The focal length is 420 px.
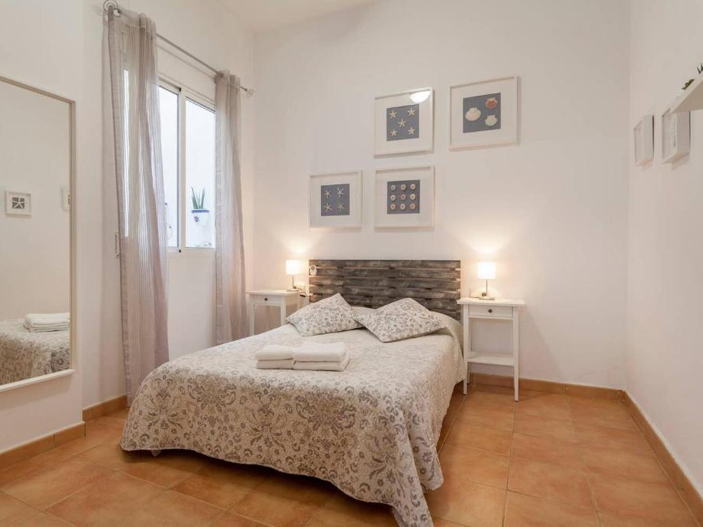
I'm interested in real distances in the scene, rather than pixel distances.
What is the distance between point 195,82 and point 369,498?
3.56 meters

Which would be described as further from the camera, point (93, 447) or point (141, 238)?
point (141, 238)

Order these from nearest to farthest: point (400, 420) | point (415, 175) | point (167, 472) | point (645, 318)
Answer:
1. point (400, 420)
2. point (167, 472)
3. point (645, 318)
4. point (415, 175)

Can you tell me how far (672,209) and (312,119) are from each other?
311 cm

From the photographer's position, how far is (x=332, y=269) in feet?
13.2

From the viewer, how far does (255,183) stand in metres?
4.50

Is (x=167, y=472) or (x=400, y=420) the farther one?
(x=167, y=472)

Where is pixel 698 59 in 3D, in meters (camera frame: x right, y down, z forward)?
(1.57, -0.93, 1.94)

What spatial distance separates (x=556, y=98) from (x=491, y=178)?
775 millimetres

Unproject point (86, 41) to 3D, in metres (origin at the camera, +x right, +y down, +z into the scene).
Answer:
(-1.75, -1.46, 2.67)

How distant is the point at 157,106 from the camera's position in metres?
3.06

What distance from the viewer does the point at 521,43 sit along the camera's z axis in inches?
137

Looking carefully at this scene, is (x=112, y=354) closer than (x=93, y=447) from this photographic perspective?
No

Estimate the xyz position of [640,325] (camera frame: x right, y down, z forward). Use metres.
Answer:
(1.93, 0.42, 2.86)

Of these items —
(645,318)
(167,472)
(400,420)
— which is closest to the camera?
(400,420)

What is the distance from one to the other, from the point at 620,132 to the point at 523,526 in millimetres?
2903

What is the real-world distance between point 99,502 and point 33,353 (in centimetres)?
94

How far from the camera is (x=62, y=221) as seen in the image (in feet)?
7.73

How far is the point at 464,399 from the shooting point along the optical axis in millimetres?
3297

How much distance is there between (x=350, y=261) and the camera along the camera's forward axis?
3973mm

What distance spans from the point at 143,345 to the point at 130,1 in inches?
99.0

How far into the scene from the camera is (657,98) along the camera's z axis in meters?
2.53

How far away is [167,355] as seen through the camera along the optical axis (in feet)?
10.3
